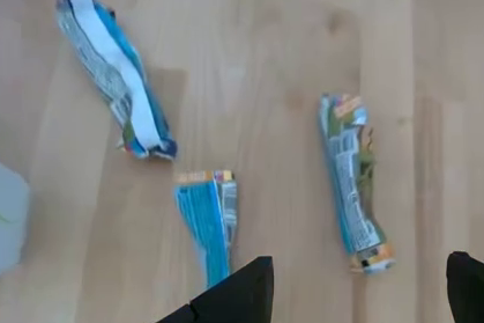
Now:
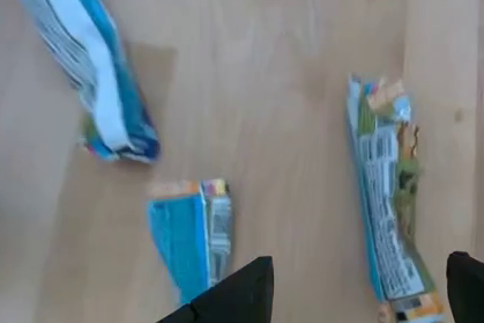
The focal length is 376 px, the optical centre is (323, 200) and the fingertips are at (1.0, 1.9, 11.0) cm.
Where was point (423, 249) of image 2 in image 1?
[379, 215]
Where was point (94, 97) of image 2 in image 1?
[130, 110]
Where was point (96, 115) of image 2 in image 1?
[133, 123]
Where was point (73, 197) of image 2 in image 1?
[111, 187]
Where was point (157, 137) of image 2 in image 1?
[174, 139]
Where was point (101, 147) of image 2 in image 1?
[137, 147]
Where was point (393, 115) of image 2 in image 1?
[353, 121]
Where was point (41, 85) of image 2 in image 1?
[77, 100]
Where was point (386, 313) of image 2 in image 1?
[354, 262]
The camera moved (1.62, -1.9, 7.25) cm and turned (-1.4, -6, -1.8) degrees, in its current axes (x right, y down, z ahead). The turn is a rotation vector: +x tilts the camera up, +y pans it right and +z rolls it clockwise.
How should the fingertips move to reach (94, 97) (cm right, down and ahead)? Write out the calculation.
In image 1: (130, 110)
Lens distortion: small
Corrected for the turn = (130, 110) rotated by (1.4, 6, 1.8) degrees = (179, 99)
Shift in x = 179 - 94 = 85 px
Pixels from centre = 179 - 323 = -144 px
Depth = (focal length * move right - pixels from centre * move ahead) / shift = (376 * 1.62 - (-144) * 7.25) / 85 = (609.12 - (-1044)) / 85 = 1653.12 / 85 = 19.4 cm
Right of the camera ~ -12.0 cm
Down from the camera ~ -5.4 cm
Offset = (right, down, depth) - fingertips = (-12.0, -5.4, 19.4) - (1.0, 1.9, 11.0) = (-13.0, -7.3, 8.4) cm
Would the fingertips close on that exact spot? no
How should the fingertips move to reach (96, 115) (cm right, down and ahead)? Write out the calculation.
In image 1: (133, 123)
Lens distortion: small
Corrected for the turn = (133, 123) rotated by (1.4, 6, 1.8) degrees = (182, 112)
Shift in x = 182 - 96 = 86 px
Pixels from centre = 182 - 323 = -141 px
Depth = (focal length * move right - pixels from centre * move ahead) / shift = (376 * 1.62 - (-141) * 7.25) / 86 = (609.12 - (-1022.25)) / 86 = 1631.37 / 86 = 19.0 cm
Right of the camera ~ -11.6 cm
Down from the camera ~ -4.4 cm
Offset = (right, down, depth) - fingertips = (-11.6, -4.4, 19.0) - (1.0, 1.9, 11.0) = (-12.6, -6.3, 8.0) cm
Would the fingertips close on that exact spot? no
